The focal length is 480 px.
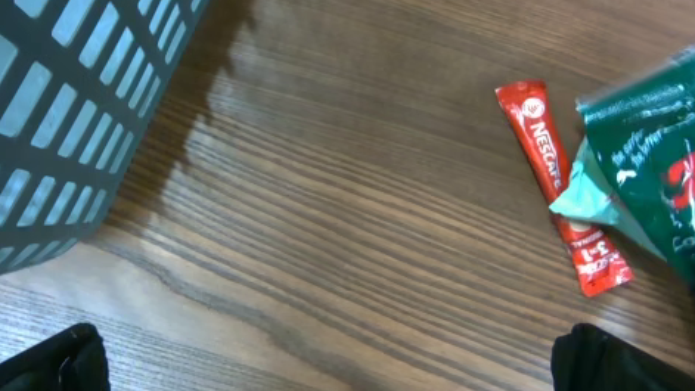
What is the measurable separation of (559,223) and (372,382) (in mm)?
165

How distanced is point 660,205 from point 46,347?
1.006ft

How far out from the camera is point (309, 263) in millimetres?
319

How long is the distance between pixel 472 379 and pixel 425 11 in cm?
25.8

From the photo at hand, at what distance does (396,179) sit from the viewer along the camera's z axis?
329 mm

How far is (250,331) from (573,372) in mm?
246

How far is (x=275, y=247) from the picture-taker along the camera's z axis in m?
0.318

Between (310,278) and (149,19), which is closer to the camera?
(149,19)

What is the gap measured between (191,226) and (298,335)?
0.101m

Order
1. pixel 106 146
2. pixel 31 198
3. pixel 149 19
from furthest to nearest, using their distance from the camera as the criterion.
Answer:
pixel 106 146 > pixel 149 19 > pixel 31 198

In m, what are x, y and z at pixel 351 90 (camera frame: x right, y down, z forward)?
(0.003, -0.074, 0.335)

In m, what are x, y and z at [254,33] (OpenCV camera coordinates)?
(-0.066, -0.115, 0.334)

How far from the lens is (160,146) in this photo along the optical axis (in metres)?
0.320

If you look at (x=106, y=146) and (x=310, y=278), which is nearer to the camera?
(x=106, y=146)

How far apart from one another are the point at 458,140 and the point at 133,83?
0.211 m

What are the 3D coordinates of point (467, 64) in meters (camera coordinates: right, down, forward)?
(0.086, -0.095, 0.343)

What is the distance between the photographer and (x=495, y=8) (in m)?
0.350

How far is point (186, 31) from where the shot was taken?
30.7cm

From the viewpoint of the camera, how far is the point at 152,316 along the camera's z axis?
1.010 ft

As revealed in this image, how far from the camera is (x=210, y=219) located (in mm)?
317

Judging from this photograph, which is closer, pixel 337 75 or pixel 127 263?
pixel 127 263

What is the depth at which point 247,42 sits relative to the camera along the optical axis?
0.333 metres

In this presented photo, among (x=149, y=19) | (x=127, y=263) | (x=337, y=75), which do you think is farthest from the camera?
(x=337, y=75)
